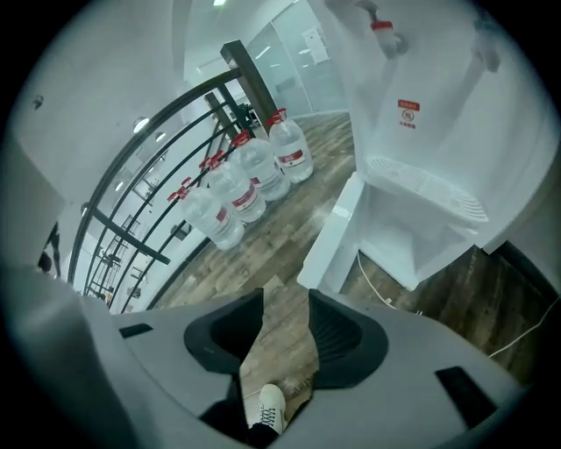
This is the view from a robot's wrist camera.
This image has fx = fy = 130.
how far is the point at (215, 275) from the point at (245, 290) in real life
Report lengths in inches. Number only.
12.6
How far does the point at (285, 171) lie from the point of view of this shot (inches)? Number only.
40.2
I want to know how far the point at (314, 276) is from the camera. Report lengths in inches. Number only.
8.1
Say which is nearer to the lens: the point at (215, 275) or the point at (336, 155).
point at (215, 275)
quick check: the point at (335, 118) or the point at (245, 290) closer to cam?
point at (245, 290)
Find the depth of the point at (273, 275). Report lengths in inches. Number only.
26.4
